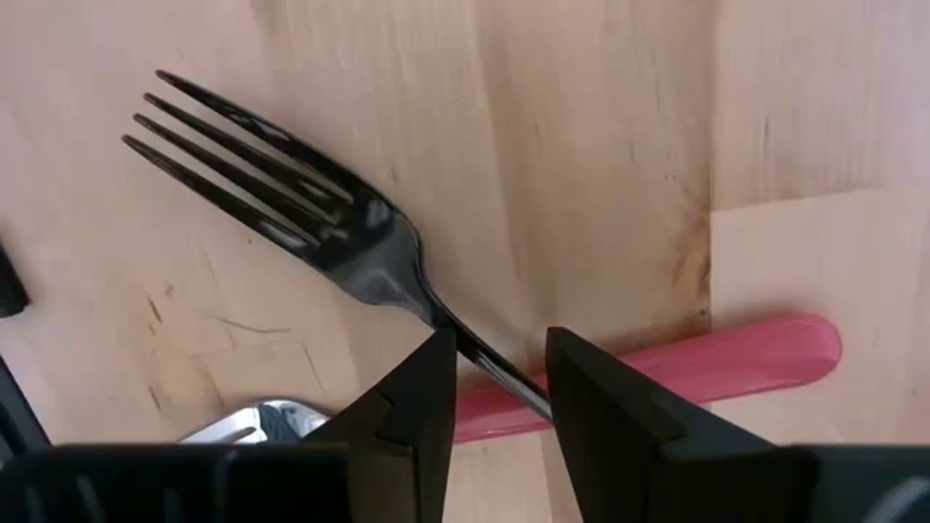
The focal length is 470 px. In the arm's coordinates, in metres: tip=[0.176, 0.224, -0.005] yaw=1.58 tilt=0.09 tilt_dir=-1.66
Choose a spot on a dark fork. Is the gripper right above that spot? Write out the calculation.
Dark fork: at (343, 230)
Going straight down, the gripper lands at: (507, 332)
Offset right in the image ~ -0.037 m
Offset up in the image ~ 0.025 m
Image right, in the arm's axes = (cos(yaw), sin(yaw)) = (cos(1.58), sin(1.58)) = (-0.009, 1.000)
Image up, in the arm's axes = (-sin(yaw), cos(yaw)) = (-1.000, -0.009)
Move = offset right * image right + offset up * image up = -0.037 * (-0.009, 1.000) + 0.025 * (-1.000, -0.009) = (-0.025, -0.037) m
Goal = tip + move = (0.176, 0.224) + (-0.025, -0.037) = (0.151, 0.187) m
Distance to move = sqrt((-0.025)**2 + (-0.037)**2) = 0.045 m
Lined up (within 0.02 m)? 0.045 >= 0.02, so no
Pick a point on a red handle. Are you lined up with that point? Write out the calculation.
Red handle: at (779, 353)
Going straight down, the gripper lands at: (507, 332)
Offset right in the image ~ 0.062 m
Offset up in the image ~ -0.001 m
Image right, in the arm's axes = (cos(yaw), sin(yaw)) = (cos(1.58), sin(1.58)) = (-0.009, 1.000)
Image up, in the arm's axes = (-sin(yaw), cos(yaw)) = (-1.000, -0.009)
Move = offset right * image right + offset up * image up = 0.062 * (-0.009, 1.000) + (-0.001) * (-1.000, -0.009) = (0.000, 0.062) m
Goal = tip + move = (0.176, 0.224) + (0.000, 0.062) = (0.176, 0.286) m
Distance to move = sqrt(0.000**2 + 0.062**2) = 0.062 m
Lined up (within 0.02 m)? 0.062 >= 0.02, so no
